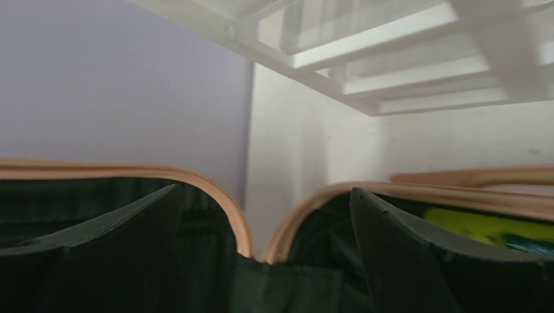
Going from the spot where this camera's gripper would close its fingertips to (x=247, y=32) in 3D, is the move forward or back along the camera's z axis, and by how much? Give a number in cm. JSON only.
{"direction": "forward", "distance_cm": 4.7}

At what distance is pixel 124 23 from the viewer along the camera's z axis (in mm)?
375

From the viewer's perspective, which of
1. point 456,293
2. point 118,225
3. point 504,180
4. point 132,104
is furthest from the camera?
point 132,104

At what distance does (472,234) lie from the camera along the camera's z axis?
0.173 meters

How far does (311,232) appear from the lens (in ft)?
0.916

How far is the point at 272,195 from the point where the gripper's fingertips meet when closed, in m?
0.272

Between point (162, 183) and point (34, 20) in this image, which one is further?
point (34, 20)

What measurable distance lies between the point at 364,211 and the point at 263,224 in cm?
31.5

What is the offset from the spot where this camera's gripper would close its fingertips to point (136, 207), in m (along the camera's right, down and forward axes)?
(-0.048, 0.001, -0.042)

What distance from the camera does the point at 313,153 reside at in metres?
0.369

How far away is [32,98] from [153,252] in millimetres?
307

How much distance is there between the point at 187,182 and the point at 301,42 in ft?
0.493

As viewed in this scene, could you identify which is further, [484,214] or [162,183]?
[162,183]

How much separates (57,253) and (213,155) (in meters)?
0.394

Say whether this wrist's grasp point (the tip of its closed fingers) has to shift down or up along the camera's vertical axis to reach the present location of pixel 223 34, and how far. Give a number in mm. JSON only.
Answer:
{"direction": "up", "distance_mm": 103}

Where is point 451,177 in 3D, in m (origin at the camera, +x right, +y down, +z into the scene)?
(0.113, 0.011, 0.180)

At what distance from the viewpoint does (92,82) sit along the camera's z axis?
1.135 feet

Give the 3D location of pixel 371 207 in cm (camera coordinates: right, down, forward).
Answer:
(3.9, 1.9, 11.5)

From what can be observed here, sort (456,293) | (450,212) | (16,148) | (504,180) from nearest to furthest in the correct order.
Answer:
(456,293), (504,180), (450,212), (16,148)

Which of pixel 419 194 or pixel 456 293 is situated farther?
pixel 419 194

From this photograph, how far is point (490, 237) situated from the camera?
166 millimetres

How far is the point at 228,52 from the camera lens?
1.599 feet

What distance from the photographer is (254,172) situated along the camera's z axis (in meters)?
0.458

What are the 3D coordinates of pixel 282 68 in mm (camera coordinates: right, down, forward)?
(6, -75, 231)

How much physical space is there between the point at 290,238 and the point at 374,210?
15.8cm

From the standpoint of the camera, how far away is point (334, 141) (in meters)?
0.348

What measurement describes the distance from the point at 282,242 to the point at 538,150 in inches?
8.28
